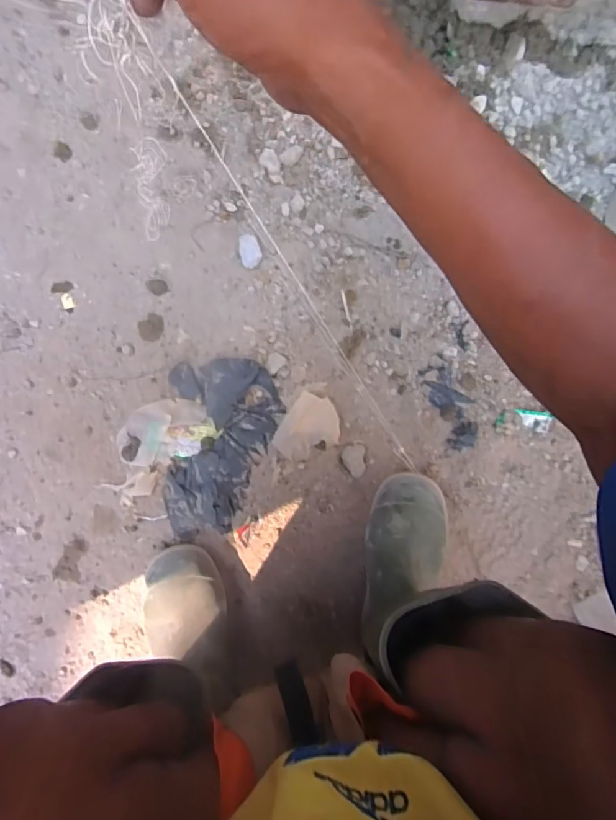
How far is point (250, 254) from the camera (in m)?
0.600
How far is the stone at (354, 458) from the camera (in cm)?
63.5
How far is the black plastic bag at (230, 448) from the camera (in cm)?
61.8
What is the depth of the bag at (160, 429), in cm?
61.0
